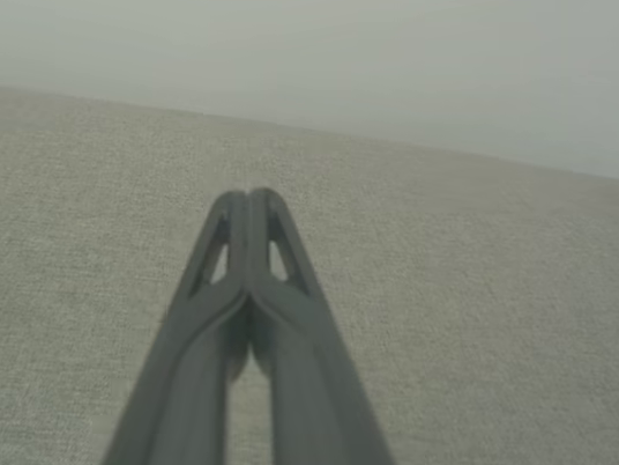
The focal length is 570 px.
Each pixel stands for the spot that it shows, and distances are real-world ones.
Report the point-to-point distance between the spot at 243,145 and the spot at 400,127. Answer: ~31.4 centimetres
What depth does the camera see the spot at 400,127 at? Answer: ~67.1 centimetres
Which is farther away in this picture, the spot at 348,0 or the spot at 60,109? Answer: the spot at 348,0
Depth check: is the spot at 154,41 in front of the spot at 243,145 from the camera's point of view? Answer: no
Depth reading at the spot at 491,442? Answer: ~24.7 centimetres
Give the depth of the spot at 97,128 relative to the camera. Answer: ~38.7 centimetres
